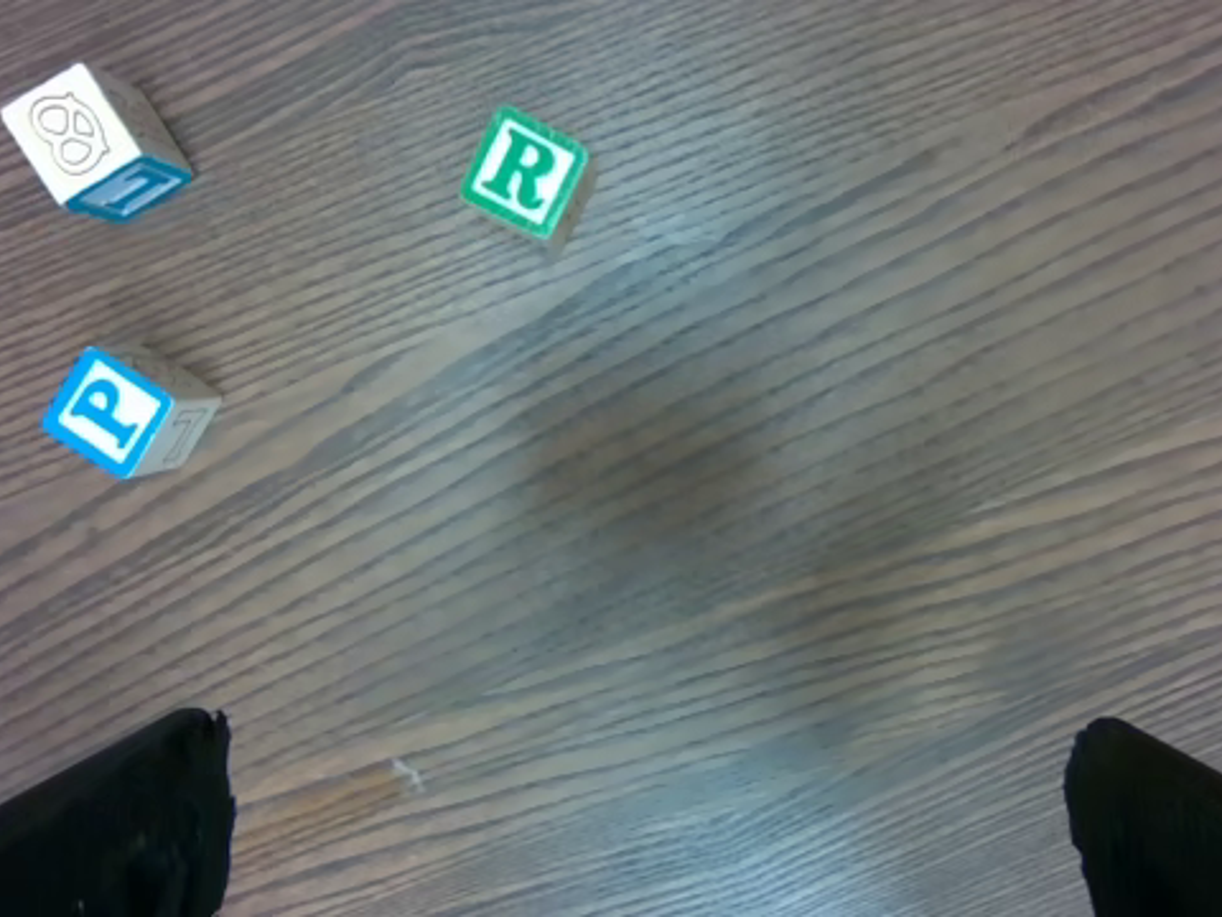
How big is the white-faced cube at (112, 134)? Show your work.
Real span ~ 3.9 cm
Edges: (41, 180), (152, 109)
Span in pixels = sqrt((152 - 41)**2 + (180 - 109)**2) = 132 px
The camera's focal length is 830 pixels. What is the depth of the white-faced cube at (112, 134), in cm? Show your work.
Depth = focal length * real span / span in pixels = 830 * 3.9 / 132 = 24.5 cm
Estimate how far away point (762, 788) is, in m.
0.293
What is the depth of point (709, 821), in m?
0.294
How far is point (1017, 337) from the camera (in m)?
0.277
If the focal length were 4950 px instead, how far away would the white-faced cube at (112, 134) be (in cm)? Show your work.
Depth = focal length * real span / span in pixels = 4950 * 3.9 / 132 = 146.2 cm
